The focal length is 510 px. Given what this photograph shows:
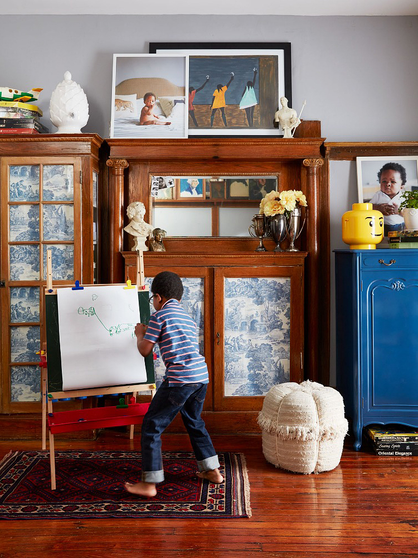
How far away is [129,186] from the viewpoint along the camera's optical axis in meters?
3.85

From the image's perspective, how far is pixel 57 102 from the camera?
3.51 metres

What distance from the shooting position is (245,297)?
3619 mm

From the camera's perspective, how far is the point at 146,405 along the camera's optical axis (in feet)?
9.73

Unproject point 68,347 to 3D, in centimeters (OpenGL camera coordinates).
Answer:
(-82, -40, -297)

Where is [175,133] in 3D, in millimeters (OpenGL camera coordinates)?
(-245, 1061, -3725)

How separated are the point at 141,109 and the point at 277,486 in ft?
8.90

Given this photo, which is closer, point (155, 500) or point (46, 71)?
point (155, 500)

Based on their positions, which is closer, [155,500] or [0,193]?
[155,500]

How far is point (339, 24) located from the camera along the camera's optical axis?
3.86 metres

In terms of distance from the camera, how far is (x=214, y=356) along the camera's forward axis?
11.8 ft

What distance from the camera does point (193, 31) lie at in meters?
3.83

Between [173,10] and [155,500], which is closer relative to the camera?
[155,500]

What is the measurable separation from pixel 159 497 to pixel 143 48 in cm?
311

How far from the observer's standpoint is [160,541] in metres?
2.24

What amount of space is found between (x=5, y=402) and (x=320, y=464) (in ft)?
7.06

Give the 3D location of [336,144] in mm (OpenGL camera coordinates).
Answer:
(939, 993, -3773)

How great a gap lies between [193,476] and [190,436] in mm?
271

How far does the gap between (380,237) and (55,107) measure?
7.84ft

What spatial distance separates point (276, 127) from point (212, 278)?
1.23m

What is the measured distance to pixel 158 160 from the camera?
3.79 meters
